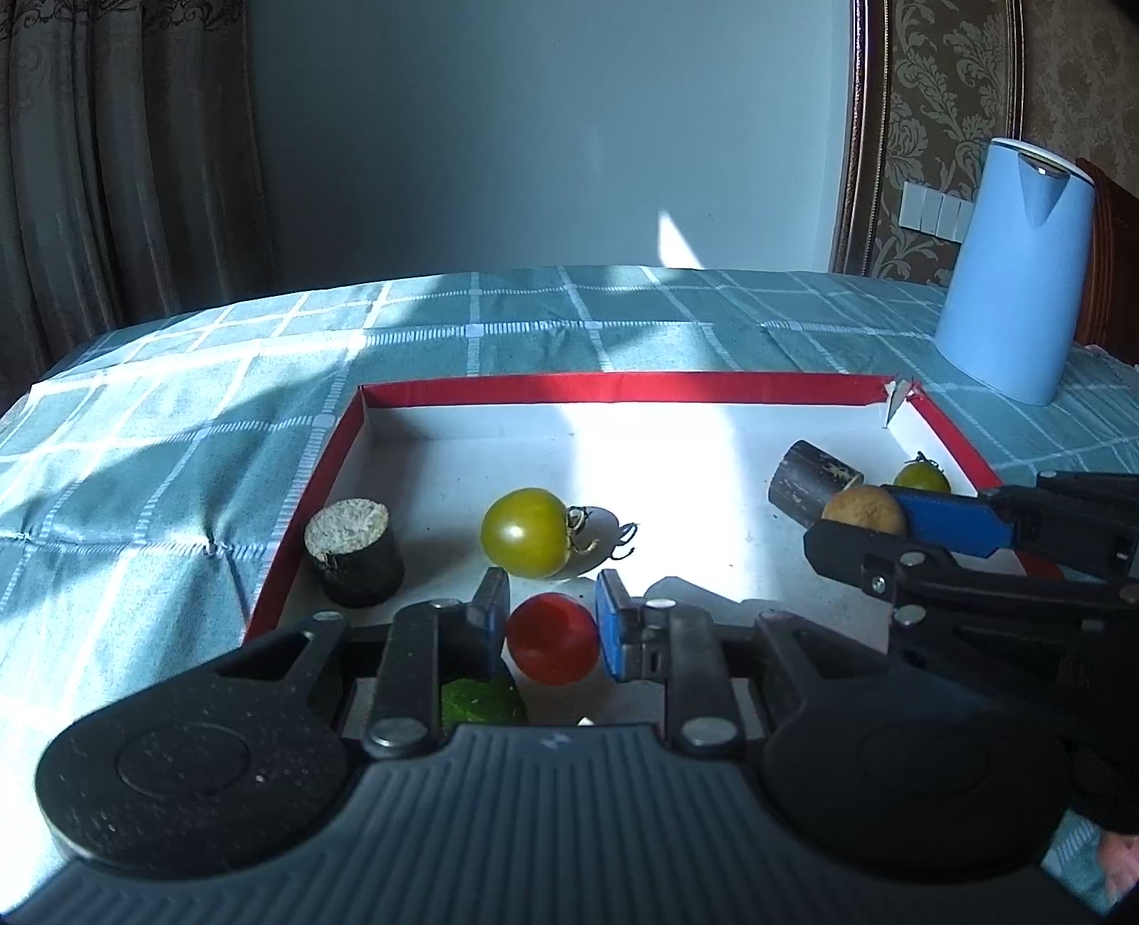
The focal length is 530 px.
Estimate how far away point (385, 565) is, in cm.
18.4
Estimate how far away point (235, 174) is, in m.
0.906
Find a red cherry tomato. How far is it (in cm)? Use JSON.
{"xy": [552, 634], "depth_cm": 13.1}
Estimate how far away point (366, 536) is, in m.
0.176
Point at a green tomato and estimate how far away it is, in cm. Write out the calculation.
Position in the image: (524, 534)
Opposite edges: (480, 532), (569, 532)
Size in the image = 569 - 480 = 89 px
True size ≈ 3.2 cm
Depth = focal length · true size / size in the image = 530 · 3.2 / 89 = 19.1 cm
